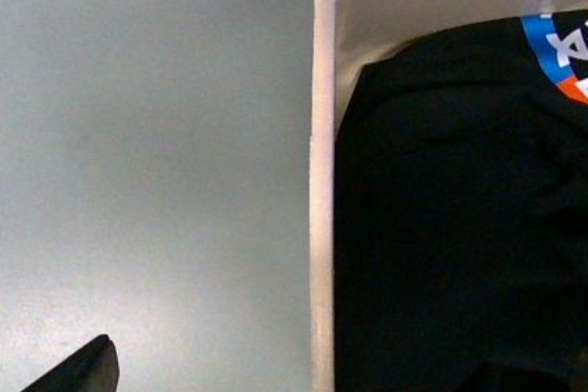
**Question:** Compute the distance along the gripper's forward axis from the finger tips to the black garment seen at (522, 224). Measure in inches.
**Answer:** 6.2 inches

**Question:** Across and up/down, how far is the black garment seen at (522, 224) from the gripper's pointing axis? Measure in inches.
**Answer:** 3.9 inches right, then 2.0 inches down

